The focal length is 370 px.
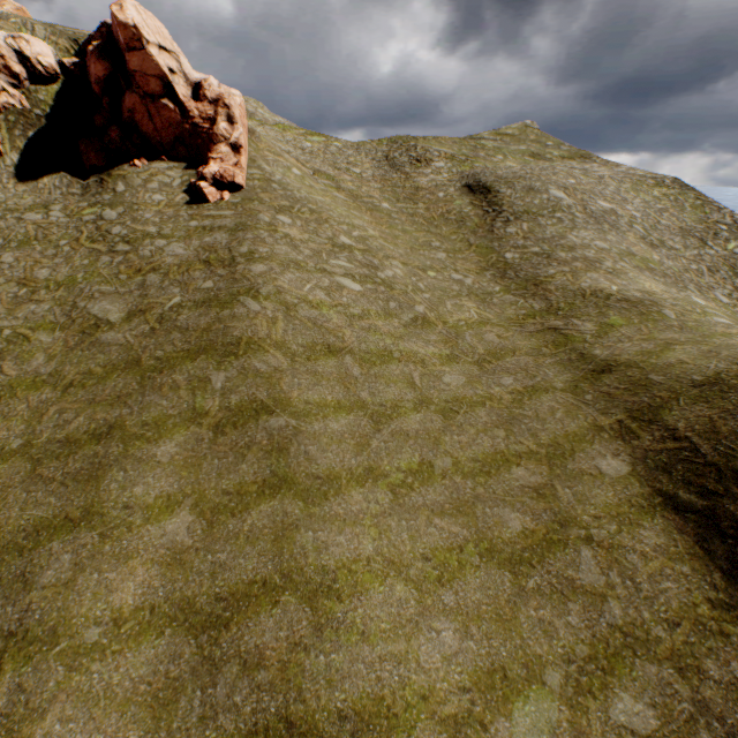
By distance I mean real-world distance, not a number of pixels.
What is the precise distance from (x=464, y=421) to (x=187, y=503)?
10705 mm

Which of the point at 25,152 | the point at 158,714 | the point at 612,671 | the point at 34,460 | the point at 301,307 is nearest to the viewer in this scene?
the point at 158,714

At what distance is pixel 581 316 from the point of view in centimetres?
2080

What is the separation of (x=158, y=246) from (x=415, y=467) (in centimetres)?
1822

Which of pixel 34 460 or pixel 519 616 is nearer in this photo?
pixel 519 616

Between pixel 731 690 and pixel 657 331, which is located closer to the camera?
pixel 731 690

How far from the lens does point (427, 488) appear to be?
43.1ft

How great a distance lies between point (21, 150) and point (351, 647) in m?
32.1

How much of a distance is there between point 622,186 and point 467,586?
144ft

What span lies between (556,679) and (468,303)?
58.8 feet

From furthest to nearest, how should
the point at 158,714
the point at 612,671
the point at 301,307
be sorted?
the point at 301,307 → the point at 612,671 → the point at 158,714

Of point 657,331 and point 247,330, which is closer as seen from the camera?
point 247,330

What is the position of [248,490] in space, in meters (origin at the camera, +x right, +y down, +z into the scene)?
(-4.04, 4.08, 12.37)

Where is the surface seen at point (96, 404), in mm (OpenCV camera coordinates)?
(-10595, 1366, 14336)

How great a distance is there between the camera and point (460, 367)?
18.2m

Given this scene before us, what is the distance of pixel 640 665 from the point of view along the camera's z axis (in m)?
9.64

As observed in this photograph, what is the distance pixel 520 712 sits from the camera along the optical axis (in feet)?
30.0

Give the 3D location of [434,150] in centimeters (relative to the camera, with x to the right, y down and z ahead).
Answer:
(767, -2574, 4347)

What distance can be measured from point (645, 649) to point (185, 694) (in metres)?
11.9

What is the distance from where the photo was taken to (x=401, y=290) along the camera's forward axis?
2222cm

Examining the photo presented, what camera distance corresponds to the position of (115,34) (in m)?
23.2

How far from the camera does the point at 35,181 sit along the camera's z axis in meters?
22.6

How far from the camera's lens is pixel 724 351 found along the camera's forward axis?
1554 centimetres
